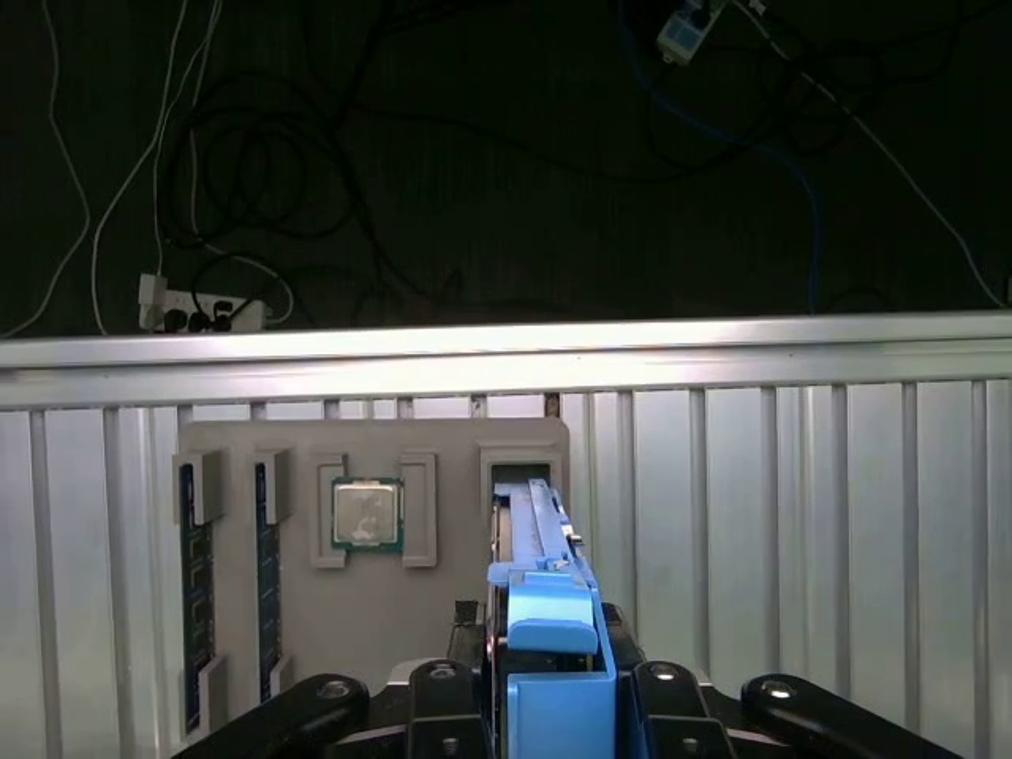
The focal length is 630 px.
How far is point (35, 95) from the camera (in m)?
1.16
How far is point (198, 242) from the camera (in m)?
1.16
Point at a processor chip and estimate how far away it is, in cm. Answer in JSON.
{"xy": [366, 513], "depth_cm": 32.0}
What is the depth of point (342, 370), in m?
0.34
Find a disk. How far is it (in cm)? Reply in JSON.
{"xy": [536, 530], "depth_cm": 19.4}
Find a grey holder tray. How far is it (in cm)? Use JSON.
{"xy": [427, 607], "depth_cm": 33.4}
